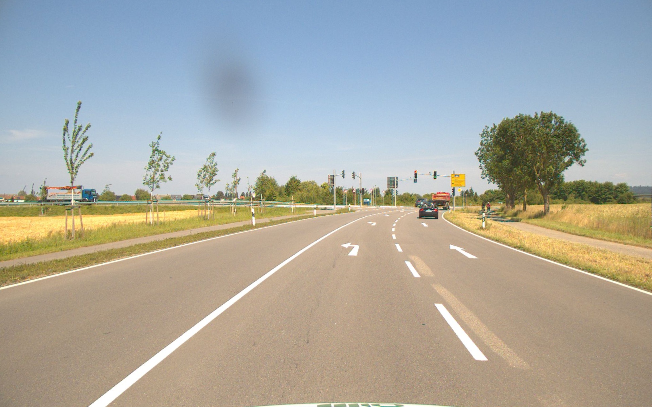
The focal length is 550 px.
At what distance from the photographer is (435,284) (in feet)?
33.8

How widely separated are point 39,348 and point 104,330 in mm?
784

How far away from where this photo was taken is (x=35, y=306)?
777 centimetres

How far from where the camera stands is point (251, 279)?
10.6 metres

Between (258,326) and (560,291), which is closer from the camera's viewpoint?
(258,326)

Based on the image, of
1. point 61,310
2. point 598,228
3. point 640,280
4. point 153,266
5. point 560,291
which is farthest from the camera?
point 598,228

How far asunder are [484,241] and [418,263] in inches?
348

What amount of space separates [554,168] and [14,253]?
43.5 meters

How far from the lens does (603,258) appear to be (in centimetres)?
1527

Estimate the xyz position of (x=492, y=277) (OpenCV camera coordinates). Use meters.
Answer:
(3.33, 1.53, 11.33)

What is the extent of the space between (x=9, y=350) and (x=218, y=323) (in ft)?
7.43

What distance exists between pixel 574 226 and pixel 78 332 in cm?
3638

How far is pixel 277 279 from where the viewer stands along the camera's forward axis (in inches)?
417

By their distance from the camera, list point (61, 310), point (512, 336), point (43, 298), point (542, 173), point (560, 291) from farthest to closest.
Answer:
point (542, 173) > point (560, 291) > point (43, 298) > point (61, 310) > point (512, 336)

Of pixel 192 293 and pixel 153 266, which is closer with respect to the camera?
pixel 192 293

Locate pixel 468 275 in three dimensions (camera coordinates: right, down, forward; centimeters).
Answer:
(288, 152, 1152)

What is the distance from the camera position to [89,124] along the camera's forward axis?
26.8 metres

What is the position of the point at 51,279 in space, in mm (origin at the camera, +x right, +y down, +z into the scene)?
(-5175, 1404, 10131)

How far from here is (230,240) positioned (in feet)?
67.2

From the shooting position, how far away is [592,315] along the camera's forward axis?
7.64 meters

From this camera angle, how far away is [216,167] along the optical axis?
46.5 m

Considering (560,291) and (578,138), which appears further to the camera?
(578,138)

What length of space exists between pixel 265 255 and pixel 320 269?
11.0 ft
